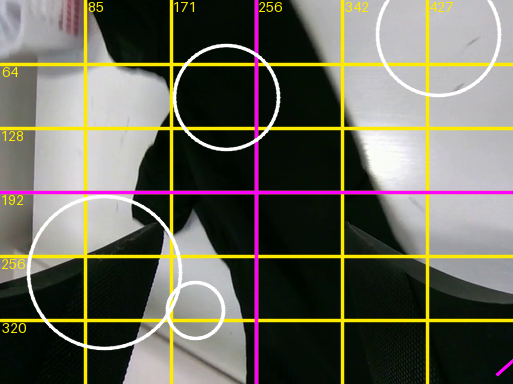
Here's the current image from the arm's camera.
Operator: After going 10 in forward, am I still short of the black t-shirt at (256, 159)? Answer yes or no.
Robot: No
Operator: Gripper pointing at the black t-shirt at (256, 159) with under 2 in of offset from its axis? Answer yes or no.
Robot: No
